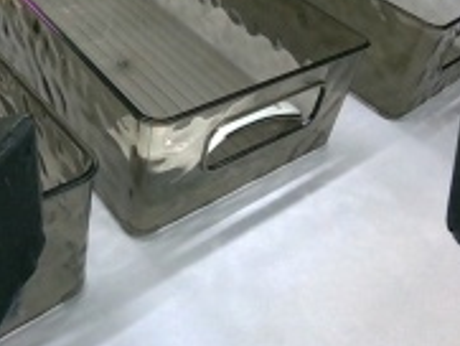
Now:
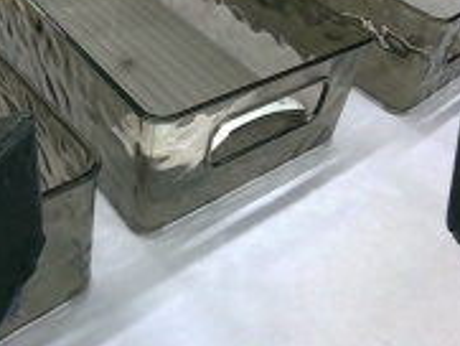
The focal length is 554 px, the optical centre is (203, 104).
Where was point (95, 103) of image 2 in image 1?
[92, 104]
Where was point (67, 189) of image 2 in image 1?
[62, 191]
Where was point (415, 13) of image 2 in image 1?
[410, 19]
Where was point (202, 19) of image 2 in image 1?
[199, 21]
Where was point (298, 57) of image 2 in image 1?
[294, 61]
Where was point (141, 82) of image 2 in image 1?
[137, 85]
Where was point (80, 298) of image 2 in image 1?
[73, 301]
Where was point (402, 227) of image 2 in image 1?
[397, 232]
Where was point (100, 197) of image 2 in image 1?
[95, 199]
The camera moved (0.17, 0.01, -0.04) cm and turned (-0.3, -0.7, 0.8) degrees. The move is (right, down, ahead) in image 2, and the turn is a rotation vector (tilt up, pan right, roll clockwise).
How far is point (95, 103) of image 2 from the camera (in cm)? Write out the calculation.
Same point in image 1: (92, 104)
Lens distortion: small
Without the rotation = (92, 104) rotated by (0.3, 0.7, -0.8) degrees = (99, 103)
Shift in x = 99 − 95 = 4 px, too small to triangulate
Depth by eye ≈ 26.0 cm
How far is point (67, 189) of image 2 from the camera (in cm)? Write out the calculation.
Same point in image 1: (62, 191)
Lens distortion: small
Without the rotation = (62, 191) rotated by (0.3, 0.7, -0.8) degrees = (70, 190)
Shift in x = 70 − 67 = 3 px, too small to triangulate
Depth by eye ≈ 19.2 cm
